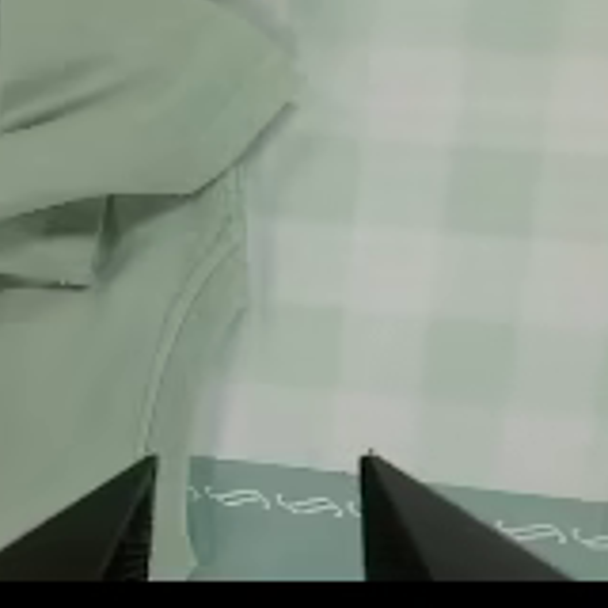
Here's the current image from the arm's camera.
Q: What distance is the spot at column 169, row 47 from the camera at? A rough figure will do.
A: I'd say 40 cm.
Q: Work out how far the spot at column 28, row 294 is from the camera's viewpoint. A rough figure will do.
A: Roughly 42 cm from the viewpoint.
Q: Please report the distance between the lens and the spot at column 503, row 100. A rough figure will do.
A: 40 cm or so.
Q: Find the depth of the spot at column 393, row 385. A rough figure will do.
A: 42 cm.
